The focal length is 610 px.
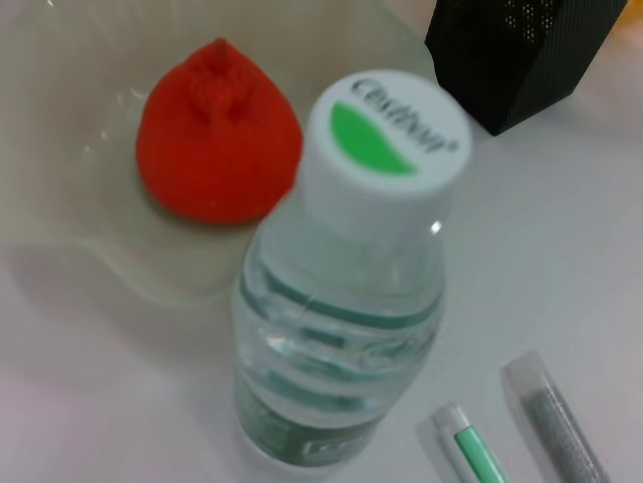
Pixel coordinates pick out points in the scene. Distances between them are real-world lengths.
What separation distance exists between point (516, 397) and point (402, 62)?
180 millimetres

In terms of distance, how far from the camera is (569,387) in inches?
11.20

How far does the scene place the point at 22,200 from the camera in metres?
0.269

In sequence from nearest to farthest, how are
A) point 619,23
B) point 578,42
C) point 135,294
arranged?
point 135,294 < point 578,42 < point 619,23

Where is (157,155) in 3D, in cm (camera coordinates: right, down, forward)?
(-7.4, -4.1, 28.7)

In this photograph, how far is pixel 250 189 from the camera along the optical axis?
284 millimetres

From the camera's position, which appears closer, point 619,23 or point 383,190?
point 383,190

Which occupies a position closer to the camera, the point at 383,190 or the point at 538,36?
the point at 383,190

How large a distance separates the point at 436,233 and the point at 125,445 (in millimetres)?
181

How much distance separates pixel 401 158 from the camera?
11.5 cm

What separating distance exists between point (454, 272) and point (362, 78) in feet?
0.666

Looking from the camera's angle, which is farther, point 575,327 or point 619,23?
point 619,23

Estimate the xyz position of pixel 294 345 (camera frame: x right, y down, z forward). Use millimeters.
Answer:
(-5, 26, 159)

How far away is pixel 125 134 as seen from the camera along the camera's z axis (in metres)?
0.338

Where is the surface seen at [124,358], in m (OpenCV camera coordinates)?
(-0.084, 0.050, 0.271)

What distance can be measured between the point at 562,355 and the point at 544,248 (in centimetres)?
6.1

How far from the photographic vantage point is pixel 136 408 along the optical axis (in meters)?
0.260

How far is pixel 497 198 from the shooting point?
341 millimetres

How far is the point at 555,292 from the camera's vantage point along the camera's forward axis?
1.023 feet

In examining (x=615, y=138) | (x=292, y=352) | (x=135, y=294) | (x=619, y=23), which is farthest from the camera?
(x=619, y=23)

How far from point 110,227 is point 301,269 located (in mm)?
189

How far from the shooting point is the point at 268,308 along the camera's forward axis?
15.8 centimetres

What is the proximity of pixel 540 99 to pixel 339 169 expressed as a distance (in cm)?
28.6
